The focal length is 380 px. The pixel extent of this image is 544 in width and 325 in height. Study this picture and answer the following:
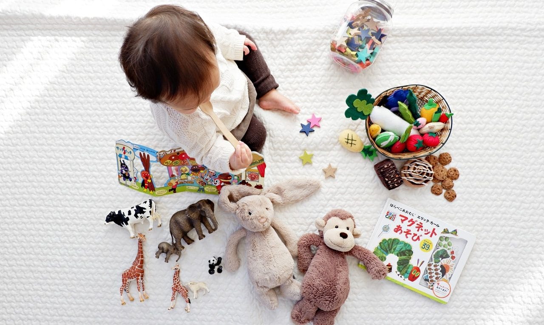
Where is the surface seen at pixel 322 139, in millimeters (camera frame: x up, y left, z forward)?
(64, -138, 1037)

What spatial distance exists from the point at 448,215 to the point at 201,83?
75 cm

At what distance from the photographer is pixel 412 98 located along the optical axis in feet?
3.15

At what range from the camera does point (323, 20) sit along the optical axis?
1076 mm

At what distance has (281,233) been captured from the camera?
3.26ft

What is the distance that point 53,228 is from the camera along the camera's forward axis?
40.5 inches

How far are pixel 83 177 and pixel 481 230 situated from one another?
1078mm

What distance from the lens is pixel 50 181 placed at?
1.04 meters

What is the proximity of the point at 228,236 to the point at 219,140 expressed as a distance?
30 centimetres

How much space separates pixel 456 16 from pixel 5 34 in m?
1.27

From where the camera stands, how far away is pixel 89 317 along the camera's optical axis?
1016mm

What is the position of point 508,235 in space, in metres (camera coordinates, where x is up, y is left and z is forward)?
(-0.19, -0.63, 1.01)

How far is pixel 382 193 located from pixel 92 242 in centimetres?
79

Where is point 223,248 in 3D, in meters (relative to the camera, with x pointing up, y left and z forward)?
(-0.23, 0.13, 1.02)

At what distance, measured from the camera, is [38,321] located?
1.02 m

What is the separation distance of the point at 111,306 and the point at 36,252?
0.25 m

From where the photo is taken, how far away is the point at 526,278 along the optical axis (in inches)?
39.6

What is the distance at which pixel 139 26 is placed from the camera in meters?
0.63
